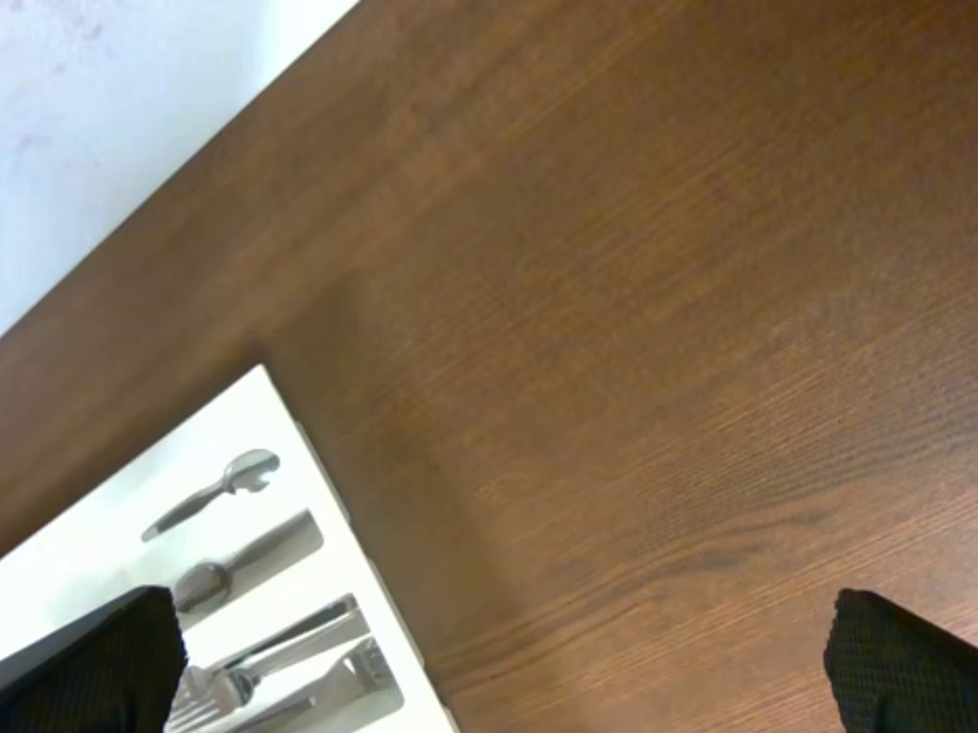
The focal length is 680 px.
Query: sideways offset the metal spoon at (x=245, y=477) vs gripper
[mm] Count left as positive.
Result: 176
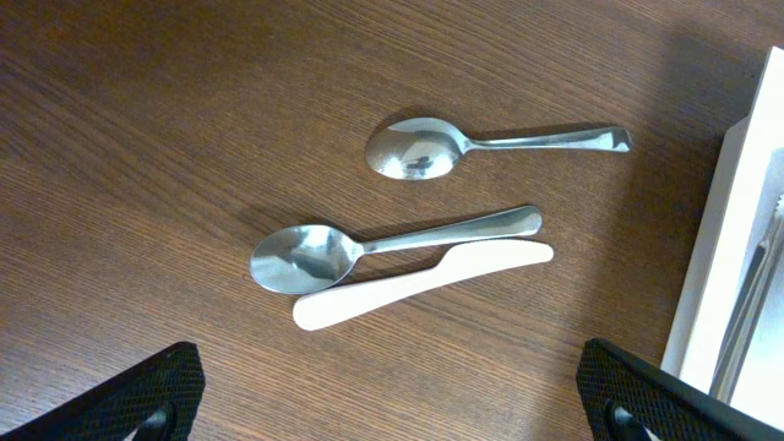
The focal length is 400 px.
Query: sideways offset the spoon at (x=418, y=148) vs gripper
[mm] Count left as positive.
Result: -17
